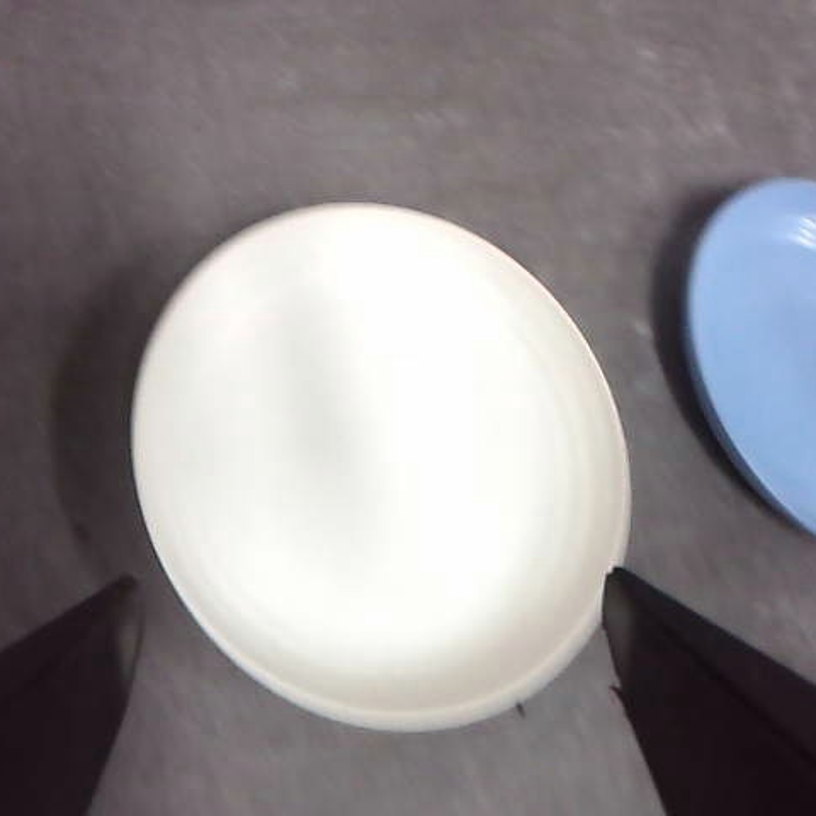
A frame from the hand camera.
camera-to-white plate seen at <381, 461> distance (millimetres):
323
the blue plate seen at <815, 364> fingertip range (millimetres):
373
